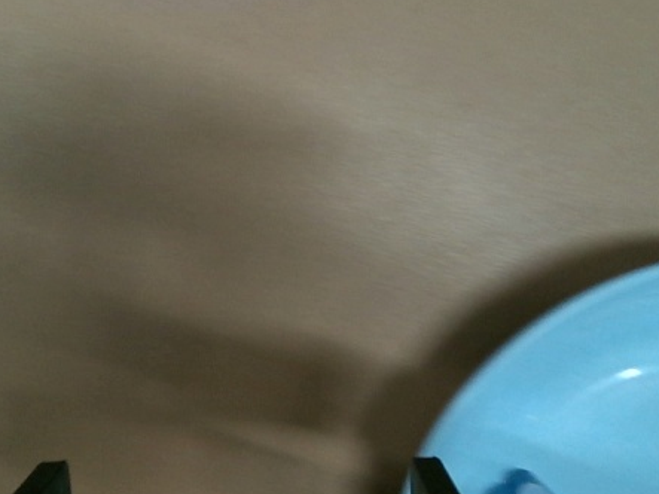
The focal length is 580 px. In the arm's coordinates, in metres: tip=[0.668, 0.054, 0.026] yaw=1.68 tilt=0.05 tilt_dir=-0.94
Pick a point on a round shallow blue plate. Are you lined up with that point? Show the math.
Round shallow blue plate: at (598, 436)
Spot straight below the gripper: (250, 423)
Offset right in the picture ≈ 0.112 m
Offset up in the picture ≈ -0.002 m
Picture right, in the arm's axes = (cos(yaw), sin(yaw)) = (cos(1.68), sin(1.68)) = (-0.109, 0.994)
Picture up, in the arm's axes = (-sin(yaw), cos(yaw)) = (-0.994, -0.109)
Move = offset right × picture right + offset up × picture up = 0.112 × (-0.109, 0.994) + (-0.002) × (-0.994, -0.109) = (-0.010, 0.112) m
Goal = tip + move = (0.668, 0.054) + (-0.010, 0.112) = (0.658, 0.166) m
Distance to move = √((-0.010)² + 0.112²) = 0.112 m
Lined up (within 0.02 m)? 0.112 ≥ 0.02, so no
